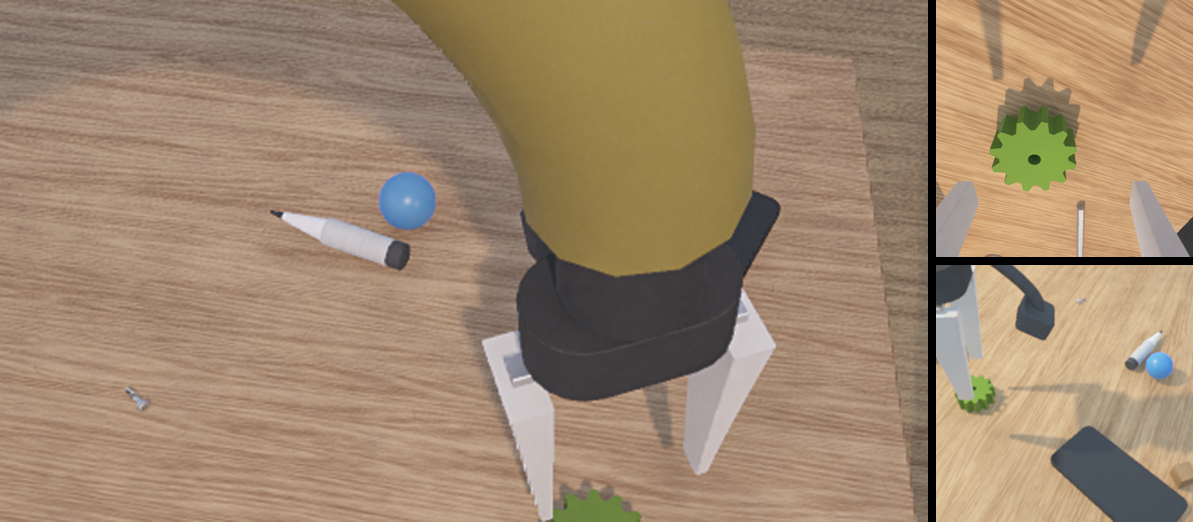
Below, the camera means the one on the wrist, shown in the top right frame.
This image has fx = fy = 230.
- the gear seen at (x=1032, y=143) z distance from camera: 5.5 in
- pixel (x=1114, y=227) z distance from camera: 8.7 in
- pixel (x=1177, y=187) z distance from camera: 7.9 in
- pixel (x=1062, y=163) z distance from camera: 5.9 in
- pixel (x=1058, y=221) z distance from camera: 8.3 in
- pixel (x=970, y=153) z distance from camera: 6.6 in
